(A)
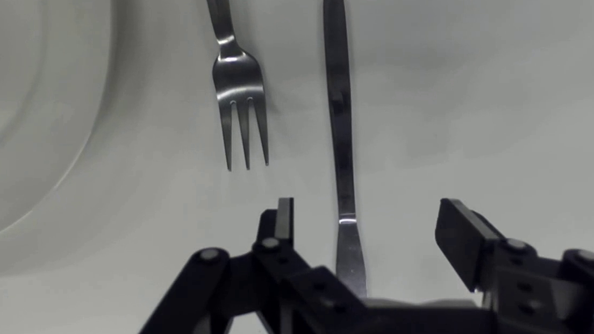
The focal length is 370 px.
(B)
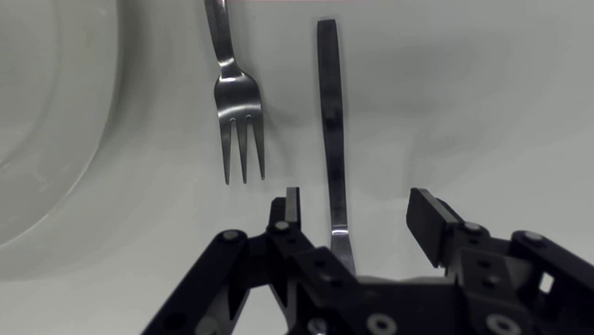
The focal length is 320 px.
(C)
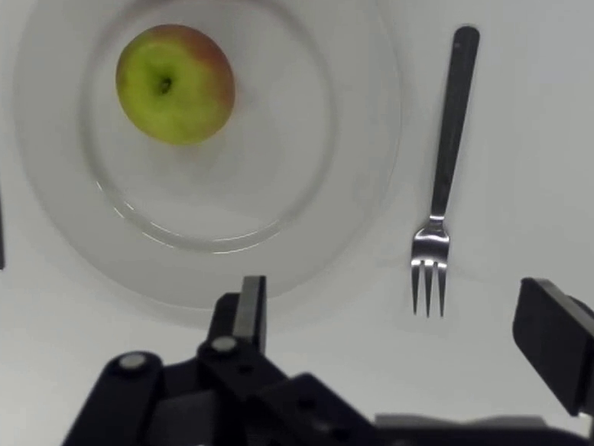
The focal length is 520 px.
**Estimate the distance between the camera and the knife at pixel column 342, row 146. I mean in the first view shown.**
about 0.194m

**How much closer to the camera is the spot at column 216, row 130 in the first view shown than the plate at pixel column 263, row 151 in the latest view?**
0.161m

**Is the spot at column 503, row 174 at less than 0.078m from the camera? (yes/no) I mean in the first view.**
no

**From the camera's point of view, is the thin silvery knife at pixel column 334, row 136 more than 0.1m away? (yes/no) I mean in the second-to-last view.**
yes

